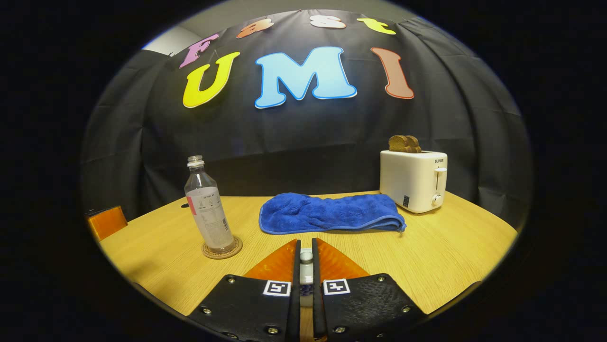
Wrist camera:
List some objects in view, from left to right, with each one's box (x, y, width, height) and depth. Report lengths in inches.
- clear plastic bottle: [184, 155, 52, 98], 7.0 in
- colorful letter cutout: [255, 47, 102, 62], 16.7 in
- blue towel: [259, 193, 147, 42], 12.8 in
- white toaster: [380, 151, 67, 62], 10.3 in
- bread slice: [388, 135, 33, 18], 12.6 in

